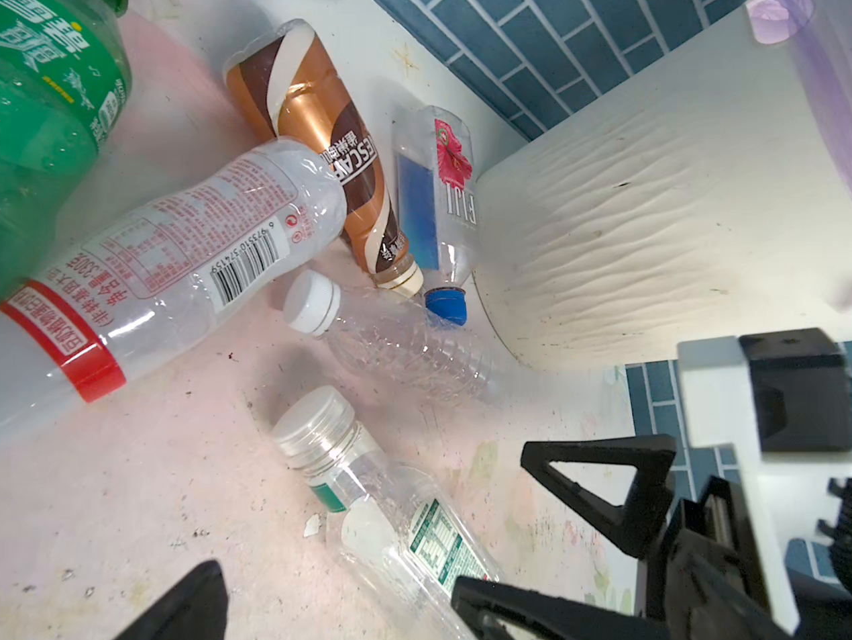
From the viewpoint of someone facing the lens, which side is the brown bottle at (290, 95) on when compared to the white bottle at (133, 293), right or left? Left
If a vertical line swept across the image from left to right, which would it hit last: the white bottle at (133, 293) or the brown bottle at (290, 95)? The brown bottle
